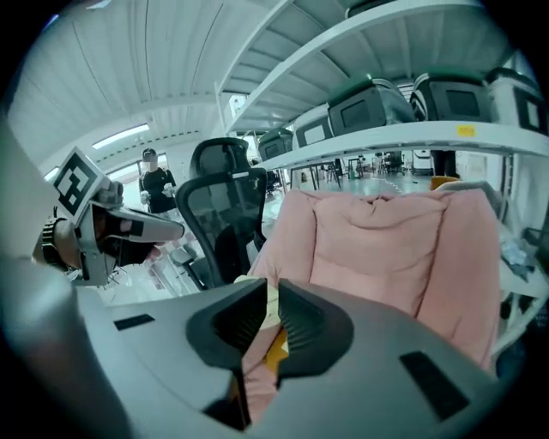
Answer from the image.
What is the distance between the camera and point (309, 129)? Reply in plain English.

62.6 cm.

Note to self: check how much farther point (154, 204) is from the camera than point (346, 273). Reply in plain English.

Something like 86.0 cm.

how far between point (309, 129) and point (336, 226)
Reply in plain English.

I get 57.7 cm.

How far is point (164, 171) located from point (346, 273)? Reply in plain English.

Just about 208.1 cm.

